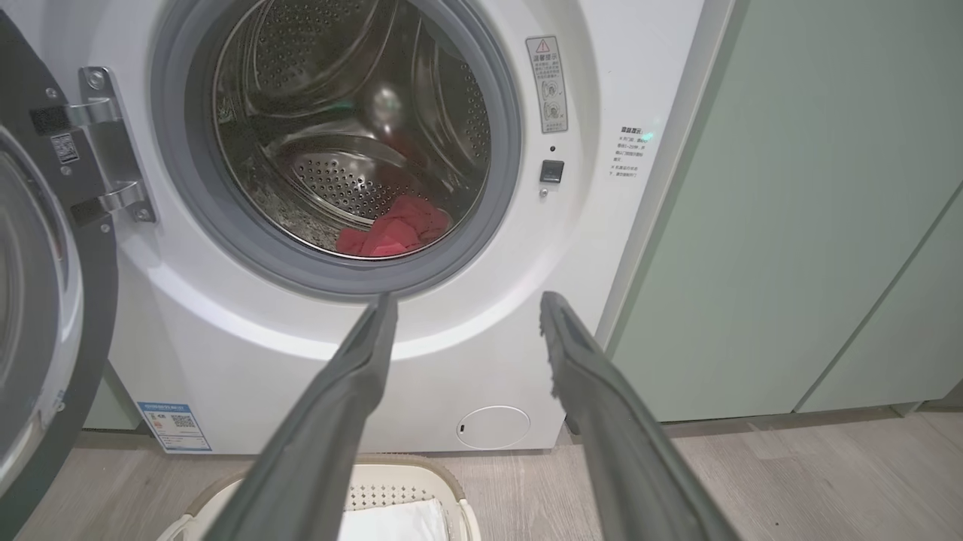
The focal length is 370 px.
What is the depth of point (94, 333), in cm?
30.0
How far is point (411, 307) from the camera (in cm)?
45.0
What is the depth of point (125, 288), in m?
0.380
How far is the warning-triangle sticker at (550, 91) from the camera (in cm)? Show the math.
Actual size ≈ 8.2 cm
Edges: (541, 37), (558, 132)
Apparent size = sqrt((558 - 541)^2 + (132 - 37)^2) = 97 px
Distance = focal length * actual size / apparent size = 370 * 8.2 / 97 = 31.3 cm
